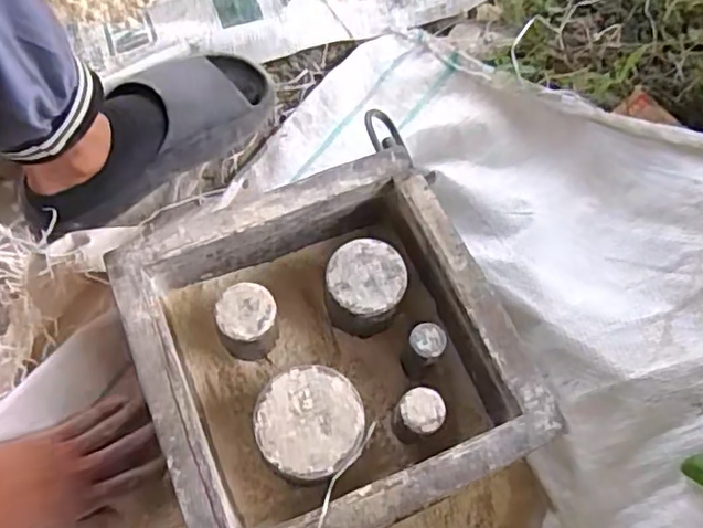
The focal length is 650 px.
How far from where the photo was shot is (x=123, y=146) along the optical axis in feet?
1.842

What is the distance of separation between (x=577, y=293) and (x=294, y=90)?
0.347 metres

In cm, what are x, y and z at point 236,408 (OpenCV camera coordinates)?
(-8.8, 11.0, 50.0)

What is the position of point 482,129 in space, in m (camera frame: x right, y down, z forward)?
(0.124, -0.127, 0.619)

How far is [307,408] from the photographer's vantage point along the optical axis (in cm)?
44.1

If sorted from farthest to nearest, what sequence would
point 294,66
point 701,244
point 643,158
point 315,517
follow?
1. point 294,66
2. point 643,158
3. point 701,244
4. point 315,517

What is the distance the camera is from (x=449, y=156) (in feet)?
2.025

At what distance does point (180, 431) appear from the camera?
1.402ft

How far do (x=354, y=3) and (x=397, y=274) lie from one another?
396mm

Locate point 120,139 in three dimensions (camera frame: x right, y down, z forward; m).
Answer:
(-0.196, -0.106, 0.556)

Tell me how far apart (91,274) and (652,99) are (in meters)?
0.553

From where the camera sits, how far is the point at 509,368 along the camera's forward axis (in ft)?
1.438

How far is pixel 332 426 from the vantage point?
1.433ft

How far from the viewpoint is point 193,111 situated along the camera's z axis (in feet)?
1.942

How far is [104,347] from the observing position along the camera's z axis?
0.543m

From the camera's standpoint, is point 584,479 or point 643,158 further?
point 643,158

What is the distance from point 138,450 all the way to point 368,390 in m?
0.191

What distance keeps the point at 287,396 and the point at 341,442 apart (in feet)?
0.156

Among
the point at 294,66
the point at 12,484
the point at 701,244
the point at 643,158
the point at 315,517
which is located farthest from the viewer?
the point at 294,66

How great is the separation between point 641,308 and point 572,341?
59 mm

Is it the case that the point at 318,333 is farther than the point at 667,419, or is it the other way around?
the point at 318,333

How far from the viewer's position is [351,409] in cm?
44.2

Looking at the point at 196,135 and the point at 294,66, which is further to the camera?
the point at 294,66
